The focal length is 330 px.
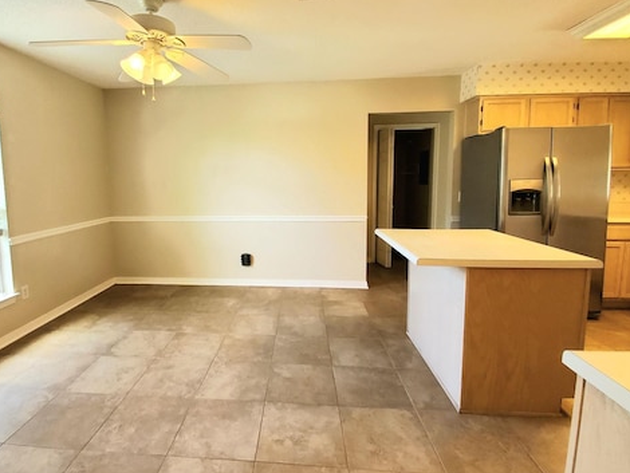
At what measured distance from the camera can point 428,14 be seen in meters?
2.24

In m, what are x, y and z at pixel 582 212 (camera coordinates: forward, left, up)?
(3.30, -2.36, 0.25)

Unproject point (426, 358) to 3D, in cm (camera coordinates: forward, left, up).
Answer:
(261, -78, -86)

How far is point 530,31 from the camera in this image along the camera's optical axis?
265cm

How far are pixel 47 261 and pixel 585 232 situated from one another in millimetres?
5042

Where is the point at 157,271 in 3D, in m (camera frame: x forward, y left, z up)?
(4.11, 2.09, -0.44)

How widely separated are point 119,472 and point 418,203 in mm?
5246

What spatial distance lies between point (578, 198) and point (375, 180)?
222cm

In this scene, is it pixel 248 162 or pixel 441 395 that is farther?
pixel 248 162

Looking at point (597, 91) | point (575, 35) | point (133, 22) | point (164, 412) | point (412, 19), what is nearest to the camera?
point (133, 22)

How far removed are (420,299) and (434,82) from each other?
254cm

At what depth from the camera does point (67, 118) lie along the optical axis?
9.92ft

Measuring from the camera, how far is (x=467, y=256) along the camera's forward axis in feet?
6.37

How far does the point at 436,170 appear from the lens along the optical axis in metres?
4.26

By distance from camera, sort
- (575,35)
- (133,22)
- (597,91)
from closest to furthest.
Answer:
(133,22) → (575,35) → (597,91)

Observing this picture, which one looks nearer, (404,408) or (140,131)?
(404,408)

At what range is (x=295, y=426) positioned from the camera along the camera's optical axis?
6.28ft

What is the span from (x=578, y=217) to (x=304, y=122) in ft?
9.16

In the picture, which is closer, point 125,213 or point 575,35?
point 575,35

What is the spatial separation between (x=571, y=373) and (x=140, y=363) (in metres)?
2.75

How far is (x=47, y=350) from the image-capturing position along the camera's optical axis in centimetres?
246

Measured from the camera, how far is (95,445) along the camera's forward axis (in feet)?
5.45

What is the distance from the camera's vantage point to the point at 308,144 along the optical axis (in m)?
3.87
